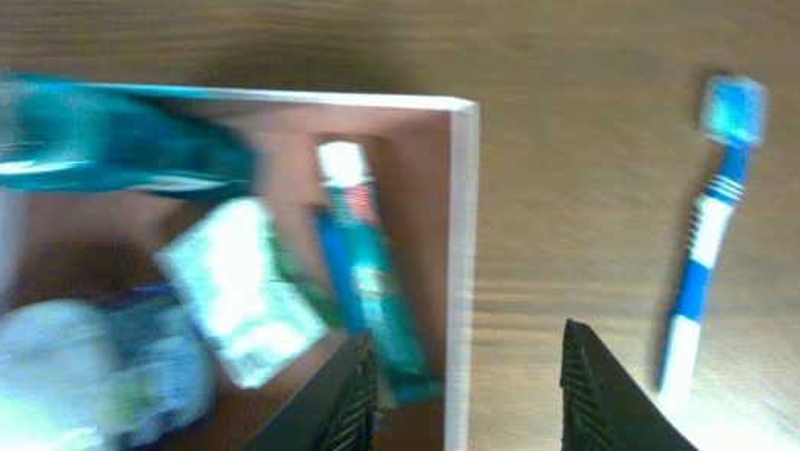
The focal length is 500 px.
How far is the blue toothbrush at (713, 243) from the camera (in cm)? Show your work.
Real size ≈ 16.8 cm
Edge pixels: (694, 363), (740, 77)
Size in pixels = √((740 - 694)² + (363 - 77)²) = 290 px
Depth = focal length × real size / size in pixels = 500 × 16.8 / 290 = 29.0 cm
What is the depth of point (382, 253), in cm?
26.8
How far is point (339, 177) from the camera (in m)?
0.265
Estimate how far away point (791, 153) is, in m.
0.293
